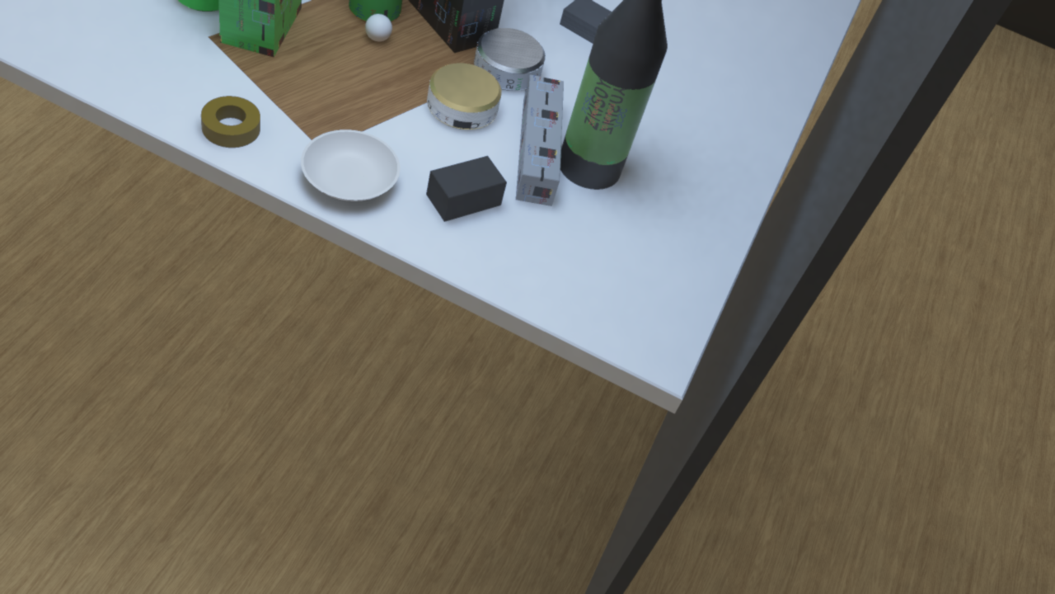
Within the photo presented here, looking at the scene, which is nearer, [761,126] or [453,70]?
[453,70]

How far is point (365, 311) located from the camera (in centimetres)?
218.3

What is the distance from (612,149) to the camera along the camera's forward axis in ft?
3.832

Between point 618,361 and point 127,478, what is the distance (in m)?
1.149

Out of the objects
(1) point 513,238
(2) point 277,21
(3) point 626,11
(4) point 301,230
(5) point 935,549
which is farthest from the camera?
(4) point 301,230

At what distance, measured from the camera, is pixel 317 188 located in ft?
3.614

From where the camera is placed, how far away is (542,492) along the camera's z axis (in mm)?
2000

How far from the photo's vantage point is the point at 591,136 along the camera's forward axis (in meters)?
1.157

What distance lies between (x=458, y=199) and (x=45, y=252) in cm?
134.2

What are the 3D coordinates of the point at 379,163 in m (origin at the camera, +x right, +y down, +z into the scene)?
(-0.163, -0.147, 1.162)

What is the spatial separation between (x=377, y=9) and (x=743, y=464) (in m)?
1.247

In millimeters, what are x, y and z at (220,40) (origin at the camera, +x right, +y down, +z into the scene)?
(-361, -302, 1241)

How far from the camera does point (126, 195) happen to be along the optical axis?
7.382ft

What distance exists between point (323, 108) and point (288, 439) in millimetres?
919

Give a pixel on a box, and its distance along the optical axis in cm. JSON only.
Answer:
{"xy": [466, 188], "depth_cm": 112.2}

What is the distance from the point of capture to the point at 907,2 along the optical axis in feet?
3.877

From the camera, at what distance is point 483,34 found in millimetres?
1322

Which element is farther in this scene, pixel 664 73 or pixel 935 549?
pixel 935 549
